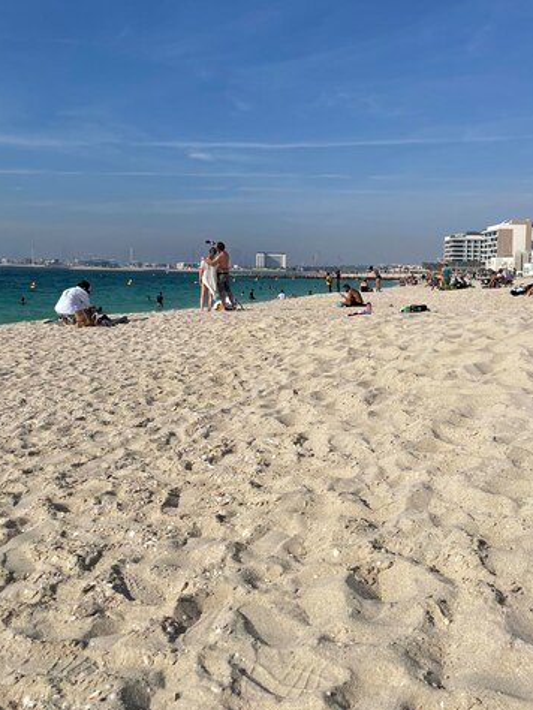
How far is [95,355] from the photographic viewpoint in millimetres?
9958

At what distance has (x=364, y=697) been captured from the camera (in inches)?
87.9

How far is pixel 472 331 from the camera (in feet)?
23.5

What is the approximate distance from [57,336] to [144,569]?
10.3m

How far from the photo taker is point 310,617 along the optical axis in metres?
2.72

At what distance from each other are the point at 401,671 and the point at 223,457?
8.59 ft

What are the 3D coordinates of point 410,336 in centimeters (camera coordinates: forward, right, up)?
(758, 180, 24)

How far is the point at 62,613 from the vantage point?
9.53 feet

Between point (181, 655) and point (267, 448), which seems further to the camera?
point (267, 448)

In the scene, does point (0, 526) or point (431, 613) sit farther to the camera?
point (0, 526)

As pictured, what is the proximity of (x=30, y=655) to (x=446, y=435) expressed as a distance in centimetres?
304

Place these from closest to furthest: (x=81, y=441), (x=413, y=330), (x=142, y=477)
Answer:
1. (x=142, y=477)
2. (x=81, y=441)
3. (x=413, y=330)

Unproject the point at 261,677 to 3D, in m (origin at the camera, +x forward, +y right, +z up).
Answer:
(2.38, -0.02, -1.21)

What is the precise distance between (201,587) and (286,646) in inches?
24.1

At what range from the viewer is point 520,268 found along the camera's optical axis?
2384 inches

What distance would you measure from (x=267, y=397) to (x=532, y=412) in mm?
2584

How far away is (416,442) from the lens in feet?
14.7

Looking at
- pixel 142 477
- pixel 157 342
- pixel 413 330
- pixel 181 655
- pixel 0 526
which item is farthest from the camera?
pixel 157 342

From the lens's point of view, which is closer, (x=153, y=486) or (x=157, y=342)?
(x=153, y=486)

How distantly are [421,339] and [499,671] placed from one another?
5.21m

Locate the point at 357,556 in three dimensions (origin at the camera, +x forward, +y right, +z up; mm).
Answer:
(3151, 458, -1012)

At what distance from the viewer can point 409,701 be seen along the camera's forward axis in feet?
7.20

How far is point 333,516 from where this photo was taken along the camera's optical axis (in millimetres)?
3628
